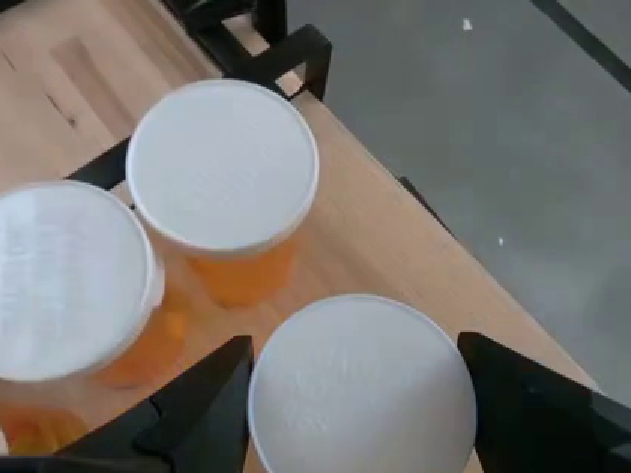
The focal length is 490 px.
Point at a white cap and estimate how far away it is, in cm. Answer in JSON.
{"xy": [361, 406], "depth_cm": 9.0}
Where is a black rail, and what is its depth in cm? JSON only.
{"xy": [274, 54], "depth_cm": 16.6}
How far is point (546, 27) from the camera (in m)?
1.507
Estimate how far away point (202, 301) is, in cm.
15.8
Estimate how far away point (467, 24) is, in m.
1.482
